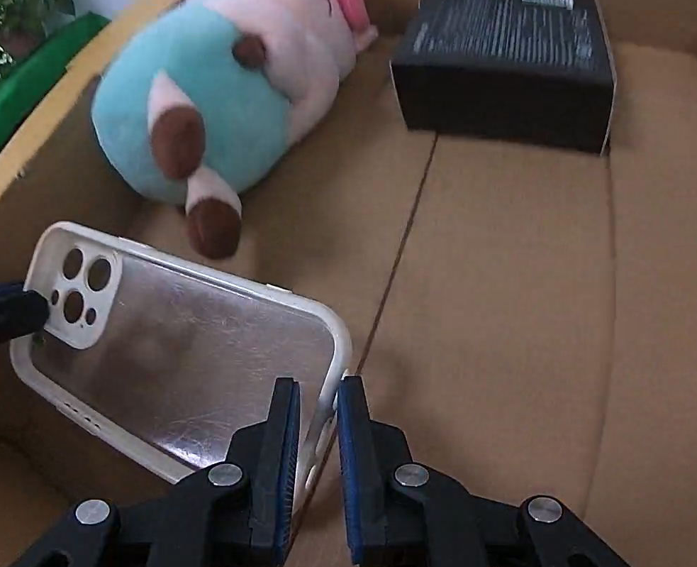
Distance between the open carton @ (671, 351) and the spot at (175, 274) please
In metres, please. Leave out the unit. 0.186
Distance between the plush pig @ (218, 81) and the phone case @ (203, 351) please
In metres, please. Leave out the unit. 0.106
Distance between the spot at (138, 283) and the spot at (540, 422) please
In metres, please. Leave out the unit. 0.156
Distance between the spot at (510, 19) and the spot at (595, 30) please
In metres, please. Leave out the unit. 0.042
Distance between the spot at (106, 481) and the spot at (0, 390) please
In metres, please. Leave out the unit. 0.081
